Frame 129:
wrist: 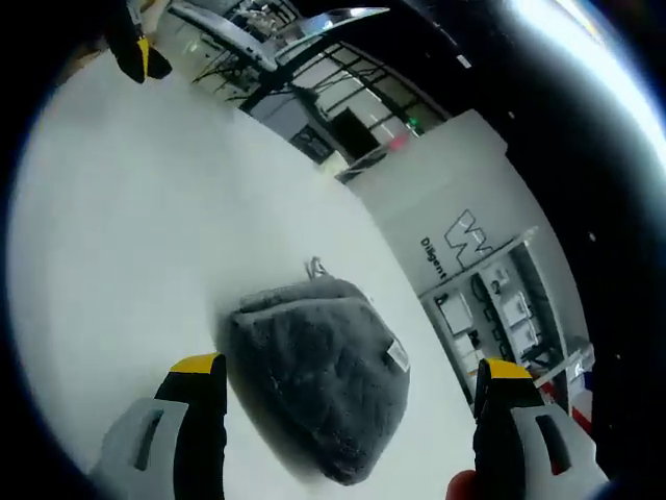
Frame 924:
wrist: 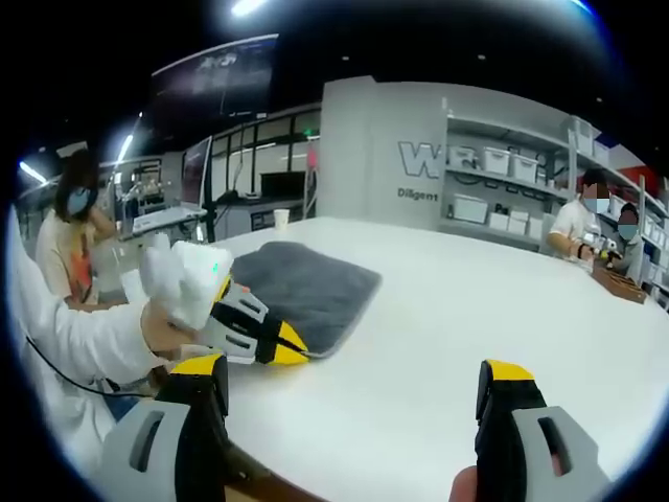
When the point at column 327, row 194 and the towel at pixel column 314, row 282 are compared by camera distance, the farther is the point at column 327, row 194.
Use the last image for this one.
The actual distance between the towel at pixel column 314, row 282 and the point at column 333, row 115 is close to two hundred ninety-nine centimetres.
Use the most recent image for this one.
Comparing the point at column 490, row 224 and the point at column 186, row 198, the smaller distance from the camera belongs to the point at column 186, row 198.
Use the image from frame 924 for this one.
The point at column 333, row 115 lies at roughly two hundred sixty centimetres from the camera.
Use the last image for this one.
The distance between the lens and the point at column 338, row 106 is two hundred fifty-three centimetres.
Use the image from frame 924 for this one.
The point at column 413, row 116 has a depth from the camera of two hundred thirty-five centimetres.
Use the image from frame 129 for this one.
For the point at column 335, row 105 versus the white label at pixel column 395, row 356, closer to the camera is the white label at pixel column 395, row 356.
